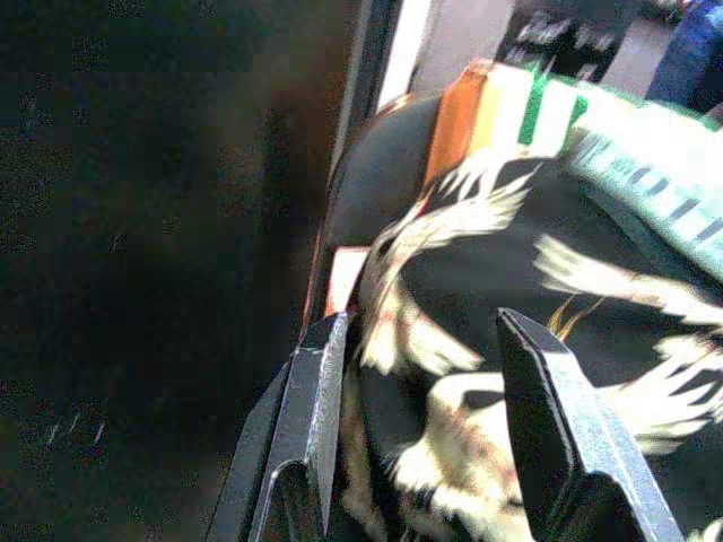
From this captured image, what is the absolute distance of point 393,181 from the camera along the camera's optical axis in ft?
1.534

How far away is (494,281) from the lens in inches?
9.30

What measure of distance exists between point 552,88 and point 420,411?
27.8 cm

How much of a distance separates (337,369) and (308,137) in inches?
8.49

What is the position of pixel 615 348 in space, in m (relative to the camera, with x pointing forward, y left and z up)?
(0.211, -0.114, -0.036)

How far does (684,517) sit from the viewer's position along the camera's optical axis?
0.590 ft

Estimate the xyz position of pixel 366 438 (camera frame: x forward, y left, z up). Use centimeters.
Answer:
(24.7, -0.1, -9.0)

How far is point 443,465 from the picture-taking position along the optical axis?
208mm

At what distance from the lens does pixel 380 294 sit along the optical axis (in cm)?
27.4

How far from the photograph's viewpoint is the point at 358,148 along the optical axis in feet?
1.503

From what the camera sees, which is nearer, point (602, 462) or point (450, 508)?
point (602, 462)

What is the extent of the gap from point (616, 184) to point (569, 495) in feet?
0.745

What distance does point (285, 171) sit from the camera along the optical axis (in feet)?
0.881

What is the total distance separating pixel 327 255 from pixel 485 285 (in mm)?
265

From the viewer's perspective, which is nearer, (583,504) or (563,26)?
(583,504)

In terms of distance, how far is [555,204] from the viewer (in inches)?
10.35

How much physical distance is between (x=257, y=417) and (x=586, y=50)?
4.034ft

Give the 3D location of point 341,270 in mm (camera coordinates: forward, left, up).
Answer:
(488, 25, -1)

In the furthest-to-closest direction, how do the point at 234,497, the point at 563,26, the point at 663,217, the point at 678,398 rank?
the point at 563,26 > the point at 663,217 > the point at 678,398 > the point at 234,497

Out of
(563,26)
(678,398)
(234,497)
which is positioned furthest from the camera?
(563,26)

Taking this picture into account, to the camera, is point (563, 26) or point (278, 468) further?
point (563, 26)

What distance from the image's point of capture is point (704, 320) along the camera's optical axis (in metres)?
0.217
